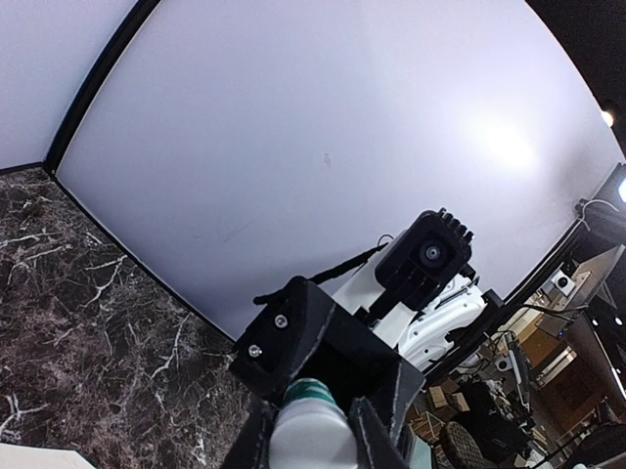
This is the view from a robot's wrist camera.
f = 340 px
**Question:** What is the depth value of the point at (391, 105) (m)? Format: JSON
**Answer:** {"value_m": 0.568}

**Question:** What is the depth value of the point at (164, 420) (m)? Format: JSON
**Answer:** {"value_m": 0.399}

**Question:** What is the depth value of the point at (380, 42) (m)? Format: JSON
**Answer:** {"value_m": 0.535}

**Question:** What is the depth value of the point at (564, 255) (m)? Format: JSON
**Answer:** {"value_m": 0.602}

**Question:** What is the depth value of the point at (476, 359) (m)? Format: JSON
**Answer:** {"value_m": 0.687}

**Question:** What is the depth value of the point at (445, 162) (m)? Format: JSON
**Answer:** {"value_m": 0.589}

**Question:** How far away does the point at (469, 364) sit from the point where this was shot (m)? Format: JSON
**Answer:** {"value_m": 0.692}

